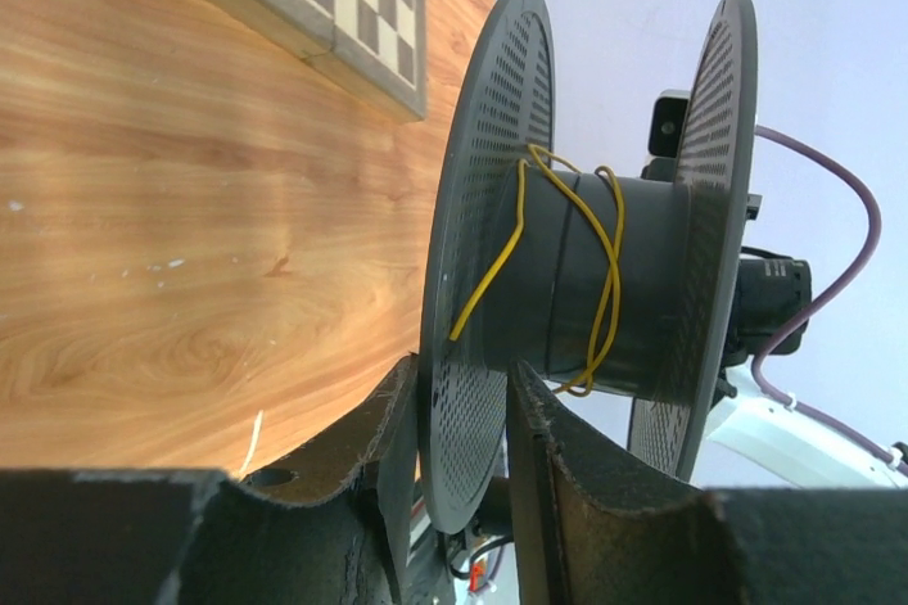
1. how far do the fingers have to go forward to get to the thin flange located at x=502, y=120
0.068 m
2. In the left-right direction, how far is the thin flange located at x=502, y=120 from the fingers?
Right: 0.011 m
